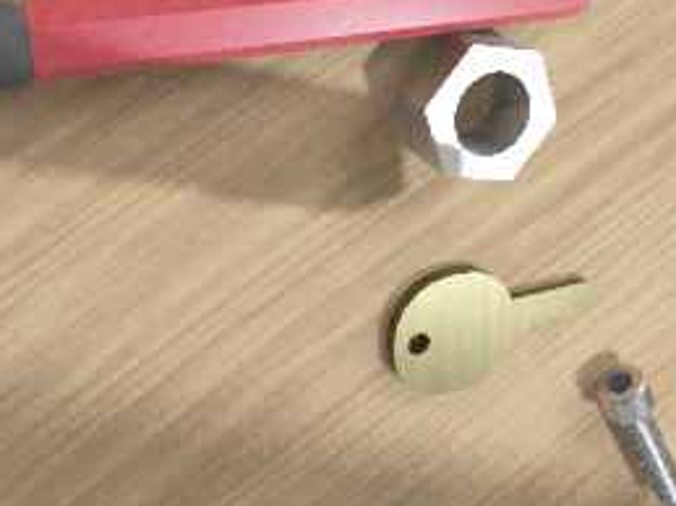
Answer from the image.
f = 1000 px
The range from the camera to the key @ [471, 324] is 6.4 in.
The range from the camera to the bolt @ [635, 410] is 7.0 in.
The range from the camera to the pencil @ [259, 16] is 4.8 in.
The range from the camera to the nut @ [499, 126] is 5.8 in.
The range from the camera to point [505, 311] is 6.5 in.
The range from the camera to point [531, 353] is 6.9 in.
